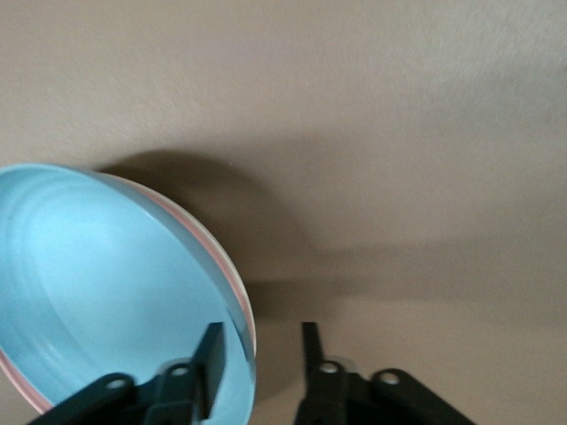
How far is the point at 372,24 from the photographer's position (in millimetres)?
169

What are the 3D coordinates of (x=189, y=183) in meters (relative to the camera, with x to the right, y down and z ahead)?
(-0.057, -0.018, 0.203)

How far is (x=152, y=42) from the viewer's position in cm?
18.6

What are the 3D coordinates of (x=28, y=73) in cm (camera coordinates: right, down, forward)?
(-15.1, -8.3, 20.0)

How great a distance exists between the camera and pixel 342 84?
179 mm

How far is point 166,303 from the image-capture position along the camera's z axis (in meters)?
0.202

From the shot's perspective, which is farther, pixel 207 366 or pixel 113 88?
pixel 113 88

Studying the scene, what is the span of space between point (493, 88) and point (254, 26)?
0.125 m

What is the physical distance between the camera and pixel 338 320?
21.7cm

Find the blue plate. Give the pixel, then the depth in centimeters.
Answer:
(98, 283), 20.7 centimeters

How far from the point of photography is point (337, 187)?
0.636ft

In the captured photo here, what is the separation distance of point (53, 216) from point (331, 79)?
0.558 ft

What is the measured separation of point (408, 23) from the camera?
16.7cm

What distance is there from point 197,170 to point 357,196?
9.4cm

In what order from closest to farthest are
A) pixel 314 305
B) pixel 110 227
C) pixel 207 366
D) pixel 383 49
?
pixel 207 366, pixel 383 49, pixel 110 227, pixel 314 305

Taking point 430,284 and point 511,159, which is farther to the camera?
point 430,284

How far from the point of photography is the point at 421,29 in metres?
0.167

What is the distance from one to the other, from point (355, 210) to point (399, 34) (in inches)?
3.66
